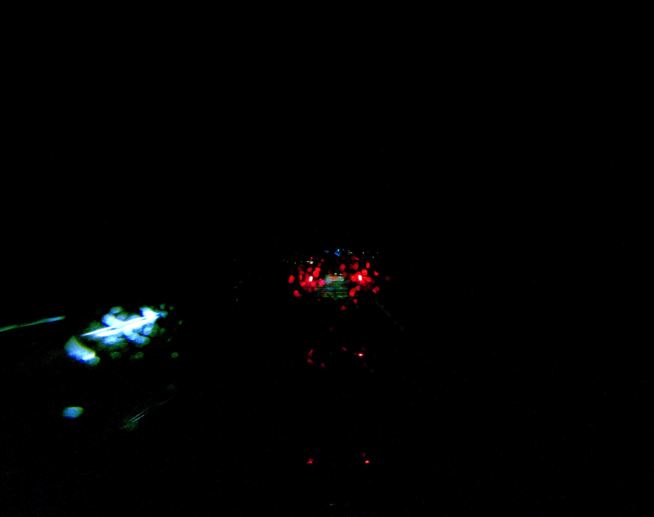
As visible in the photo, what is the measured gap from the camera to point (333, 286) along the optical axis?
737 centimetres

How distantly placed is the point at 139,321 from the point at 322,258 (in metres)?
4.51

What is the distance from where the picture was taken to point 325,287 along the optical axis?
736cm

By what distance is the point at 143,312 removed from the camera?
163 inches

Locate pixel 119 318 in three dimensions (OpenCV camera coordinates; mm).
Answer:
(-3507, 1007, 4045)

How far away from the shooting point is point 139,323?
4.00m

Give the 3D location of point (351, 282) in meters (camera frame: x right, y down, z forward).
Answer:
(0.61, 0.75, 7.37)

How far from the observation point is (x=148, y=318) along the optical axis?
4.15 m

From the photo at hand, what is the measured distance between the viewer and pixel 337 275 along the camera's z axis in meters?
7.40

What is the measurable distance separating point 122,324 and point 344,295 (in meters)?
5.05

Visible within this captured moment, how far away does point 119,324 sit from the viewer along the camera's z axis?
13.3ft

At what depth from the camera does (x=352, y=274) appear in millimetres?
7394

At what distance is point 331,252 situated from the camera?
24.9 ft

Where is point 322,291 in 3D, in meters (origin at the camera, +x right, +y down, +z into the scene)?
(-0.27, 1.03, 7.37)
